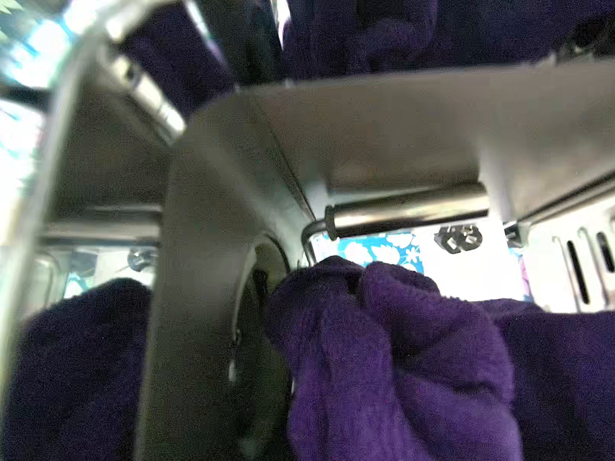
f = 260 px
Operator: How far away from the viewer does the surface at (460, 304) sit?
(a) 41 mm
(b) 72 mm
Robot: (b) 72 mm
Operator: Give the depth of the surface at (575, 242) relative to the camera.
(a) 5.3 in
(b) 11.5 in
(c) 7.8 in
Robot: (a) 5.3 in
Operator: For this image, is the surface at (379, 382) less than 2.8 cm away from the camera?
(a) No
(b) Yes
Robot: (a) No
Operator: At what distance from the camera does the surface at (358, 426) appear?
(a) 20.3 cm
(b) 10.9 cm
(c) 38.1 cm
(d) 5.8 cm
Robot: (d) 5.8 cm
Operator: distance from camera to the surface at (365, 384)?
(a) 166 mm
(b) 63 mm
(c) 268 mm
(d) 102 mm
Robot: (b) 63 mm
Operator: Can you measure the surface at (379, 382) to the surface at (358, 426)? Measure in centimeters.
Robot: 1.0 cm.
